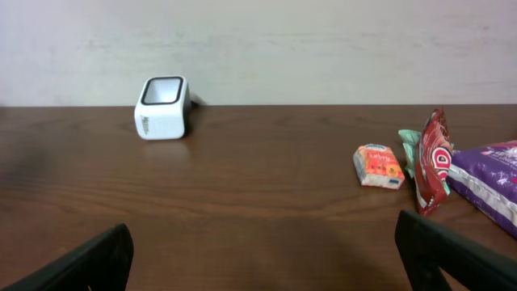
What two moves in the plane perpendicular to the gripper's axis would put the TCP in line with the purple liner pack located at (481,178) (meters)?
right 0.264 / down 0.091
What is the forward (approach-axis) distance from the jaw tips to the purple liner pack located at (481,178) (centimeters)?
19.1
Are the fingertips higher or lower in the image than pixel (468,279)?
higher
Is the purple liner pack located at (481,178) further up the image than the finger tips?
yes
